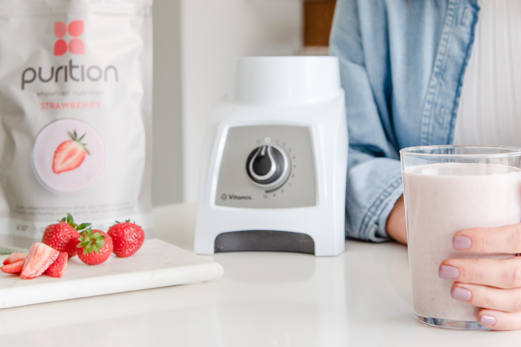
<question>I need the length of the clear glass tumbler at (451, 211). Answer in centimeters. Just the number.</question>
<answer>13.0</answer>
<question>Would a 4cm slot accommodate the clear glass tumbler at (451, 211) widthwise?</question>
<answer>No.</answer>
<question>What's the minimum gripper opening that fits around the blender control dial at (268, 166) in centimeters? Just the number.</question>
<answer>4.3</answer>
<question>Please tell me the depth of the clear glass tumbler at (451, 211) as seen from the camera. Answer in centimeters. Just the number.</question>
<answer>55.0</answer>
